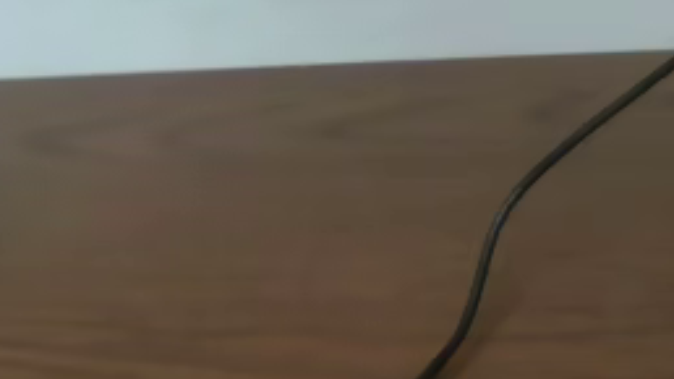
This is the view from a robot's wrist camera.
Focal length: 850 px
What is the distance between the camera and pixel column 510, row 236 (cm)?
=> 42.1 cm.
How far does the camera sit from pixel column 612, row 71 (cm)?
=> 56.8 cm.
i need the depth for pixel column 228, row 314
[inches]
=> 15.7 in.
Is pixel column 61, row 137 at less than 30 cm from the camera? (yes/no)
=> No.
